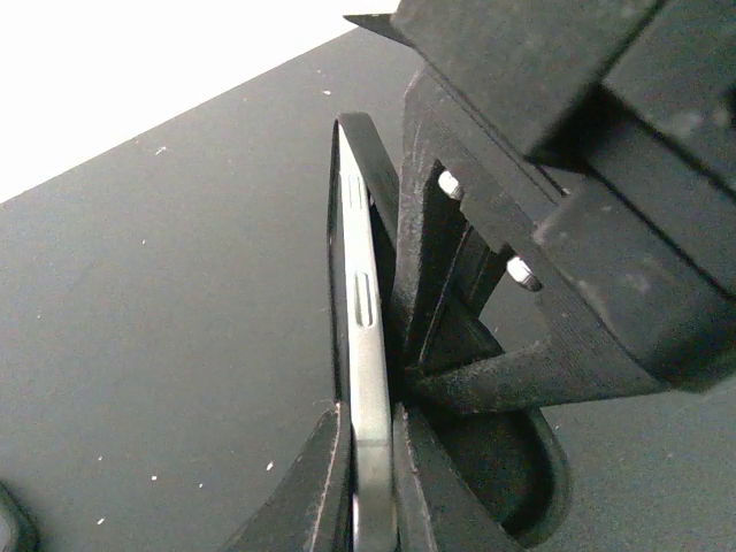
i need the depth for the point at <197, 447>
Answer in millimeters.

206 mm

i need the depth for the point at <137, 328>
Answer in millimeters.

275 mm

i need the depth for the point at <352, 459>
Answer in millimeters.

80 mm

